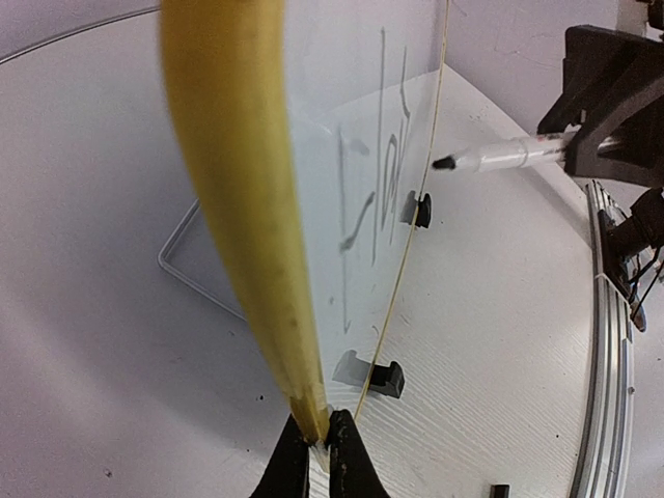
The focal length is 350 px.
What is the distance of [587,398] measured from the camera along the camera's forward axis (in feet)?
0.946

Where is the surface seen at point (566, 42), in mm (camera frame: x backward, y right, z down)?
(-137, 131, -108)

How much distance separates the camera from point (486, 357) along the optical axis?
10.43 inches

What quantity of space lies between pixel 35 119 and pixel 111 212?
0.131 meters

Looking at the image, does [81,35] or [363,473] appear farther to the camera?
[81,35]

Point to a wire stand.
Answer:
(193, 266)

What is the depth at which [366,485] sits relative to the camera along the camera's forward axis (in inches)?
2.31

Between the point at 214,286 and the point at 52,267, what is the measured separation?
4.24 inches

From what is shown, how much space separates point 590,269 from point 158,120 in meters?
0.591

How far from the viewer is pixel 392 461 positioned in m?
0.193

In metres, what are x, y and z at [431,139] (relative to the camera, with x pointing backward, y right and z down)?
(-0.409, 0.133, -0.127)

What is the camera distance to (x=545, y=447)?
0.236 metres

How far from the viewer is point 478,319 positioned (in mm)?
284

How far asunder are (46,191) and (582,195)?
0.813 metres

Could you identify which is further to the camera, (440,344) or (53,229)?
(440,344)

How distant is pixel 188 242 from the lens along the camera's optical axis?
222 mm

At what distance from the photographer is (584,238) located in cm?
47.3
